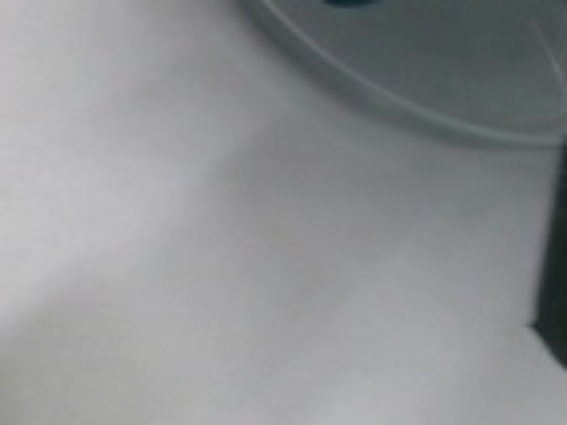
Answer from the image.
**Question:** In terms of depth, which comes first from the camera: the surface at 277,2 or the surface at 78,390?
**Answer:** surface at 78,390

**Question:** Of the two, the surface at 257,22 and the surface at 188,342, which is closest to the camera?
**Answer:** surface at 188,342

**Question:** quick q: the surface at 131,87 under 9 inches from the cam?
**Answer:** yes

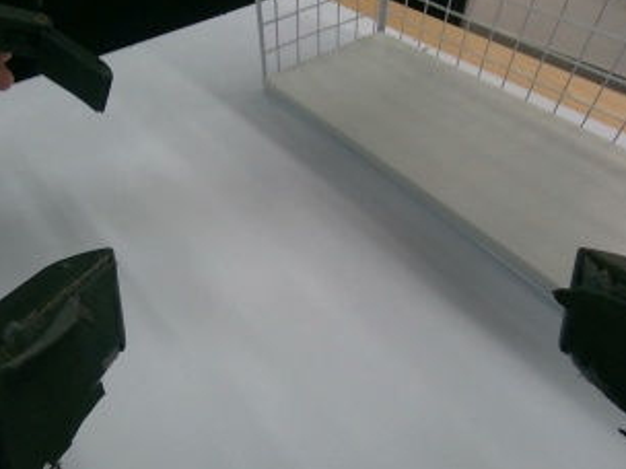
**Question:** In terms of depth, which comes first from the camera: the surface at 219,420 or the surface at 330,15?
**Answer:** surface at 219,420

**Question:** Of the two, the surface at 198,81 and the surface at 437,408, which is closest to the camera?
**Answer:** surface at 437,408

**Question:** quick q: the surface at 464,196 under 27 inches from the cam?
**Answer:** yes

